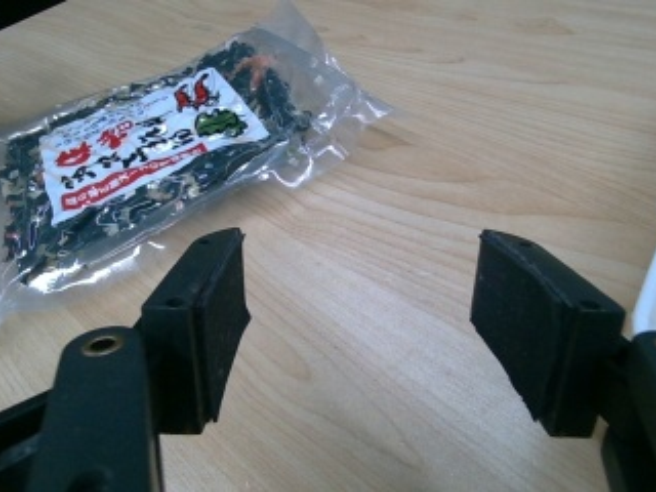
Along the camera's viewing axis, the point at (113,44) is 38.8 centimeters out.
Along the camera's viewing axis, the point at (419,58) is 30.1 centimeters out.
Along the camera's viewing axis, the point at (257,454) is 14.5 centimeters out.
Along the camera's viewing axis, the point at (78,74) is 35.7 centimeters out.
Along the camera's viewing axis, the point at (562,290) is 7.7 centimeters out.
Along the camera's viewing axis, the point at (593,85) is 25.6 centimeters out.
